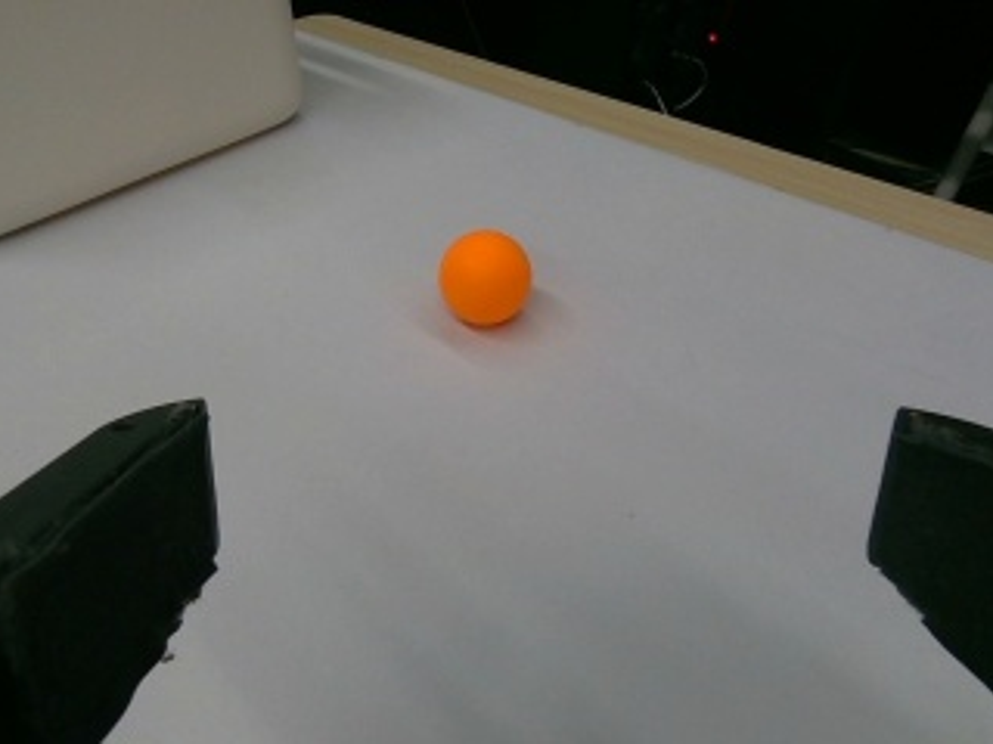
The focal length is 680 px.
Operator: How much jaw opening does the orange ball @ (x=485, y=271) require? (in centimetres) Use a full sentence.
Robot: The span of the orange ball @ (x=485, y=271) from edge to edge is 3.9cm.
